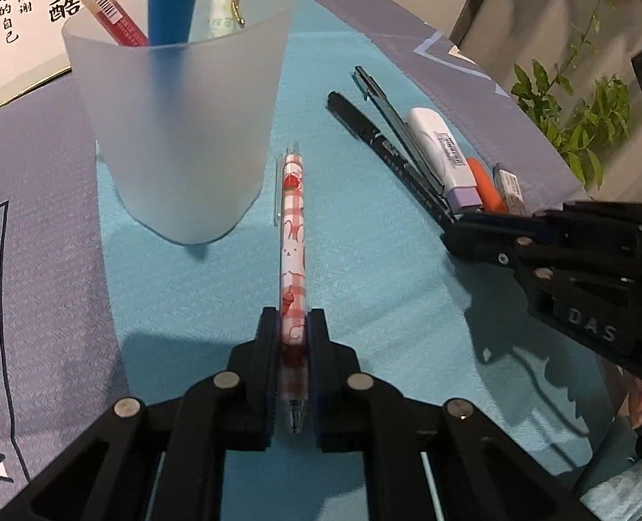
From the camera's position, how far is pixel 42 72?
149 millimetres

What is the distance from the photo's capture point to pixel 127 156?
0.285 ft

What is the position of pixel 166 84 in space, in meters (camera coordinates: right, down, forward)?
(-0.036, -0.042, 0.062)

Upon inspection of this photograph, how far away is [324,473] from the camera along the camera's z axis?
10.4cm

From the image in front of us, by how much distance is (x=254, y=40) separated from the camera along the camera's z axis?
0.07 metres

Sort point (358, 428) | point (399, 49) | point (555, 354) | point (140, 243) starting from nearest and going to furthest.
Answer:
point (358, 428) < point (140, 243) < point (555, 354) < point (399, 49)

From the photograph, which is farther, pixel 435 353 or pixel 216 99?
pixel 435 353

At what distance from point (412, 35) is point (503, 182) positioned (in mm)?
237

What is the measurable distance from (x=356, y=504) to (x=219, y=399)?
0.258ft

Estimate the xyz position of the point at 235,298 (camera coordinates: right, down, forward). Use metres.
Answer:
(-0.035, 0.016, 0.129)

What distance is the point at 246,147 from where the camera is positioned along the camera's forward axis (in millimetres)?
106

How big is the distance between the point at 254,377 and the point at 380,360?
0.06 metres

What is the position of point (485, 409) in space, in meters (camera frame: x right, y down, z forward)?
(0.080, 0.073, 0.129)

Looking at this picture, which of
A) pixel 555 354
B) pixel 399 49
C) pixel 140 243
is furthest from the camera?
pixel 399 49

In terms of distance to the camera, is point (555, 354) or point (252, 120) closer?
point (252, 120)

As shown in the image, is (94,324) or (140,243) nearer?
(94,324)

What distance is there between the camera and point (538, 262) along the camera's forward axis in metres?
0.11

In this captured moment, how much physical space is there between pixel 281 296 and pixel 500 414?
122 millimetres

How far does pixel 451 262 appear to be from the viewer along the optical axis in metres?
0.16

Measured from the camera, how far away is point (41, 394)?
86mm

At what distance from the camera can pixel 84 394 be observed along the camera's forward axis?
3.68 inches

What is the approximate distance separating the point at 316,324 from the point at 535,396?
0.13 metres

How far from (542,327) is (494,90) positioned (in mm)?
270
